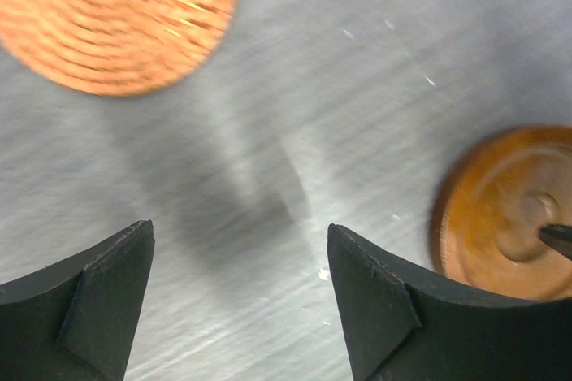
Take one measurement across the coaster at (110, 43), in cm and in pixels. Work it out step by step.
Actual size ≈ 8.8 cm
Edge pixels: (1, 43), (218, 43)
Size in pixels = 218 − 1 = 217 px
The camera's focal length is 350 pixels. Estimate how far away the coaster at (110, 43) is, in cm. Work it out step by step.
Distance from the camera = focal length × actual size / size in pixels = 350 × 8.8 / 217 = 14.2 cm
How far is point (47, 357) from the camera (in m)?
0.07
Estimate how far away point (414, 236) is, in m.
0.18
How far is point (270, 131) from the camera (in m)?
0.16
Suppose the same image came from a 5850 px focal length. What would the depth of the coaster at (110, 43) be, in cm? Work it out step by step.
Distance from the camera = focal length × actual size / size in pixels = 5850 × 8.8 / 217 = 237.2 cm
